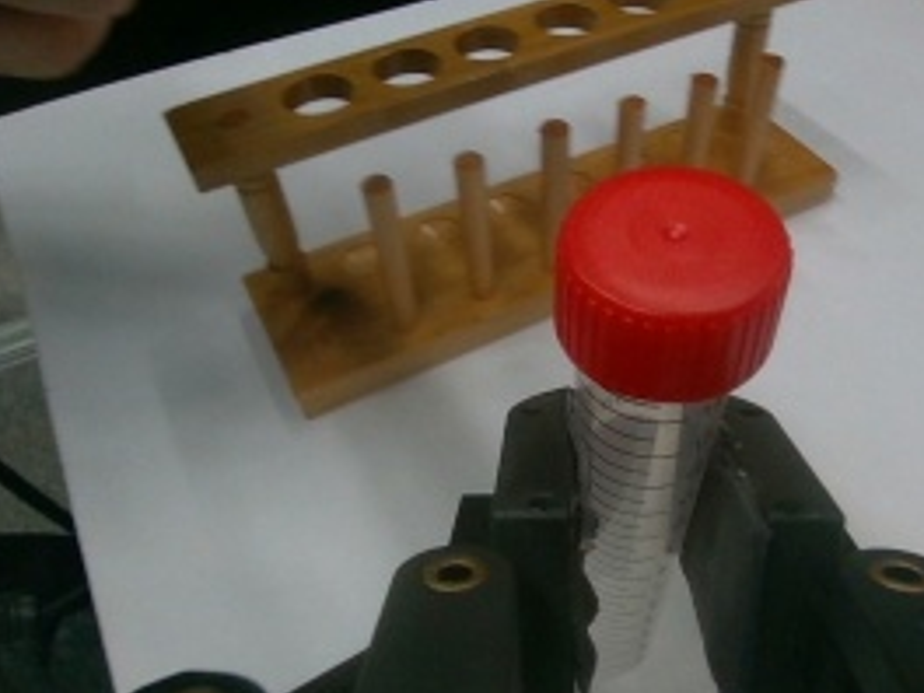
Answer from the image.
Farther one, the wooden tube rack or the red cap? wooden tube rack
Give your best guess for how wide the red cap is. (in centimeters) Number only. 1.9
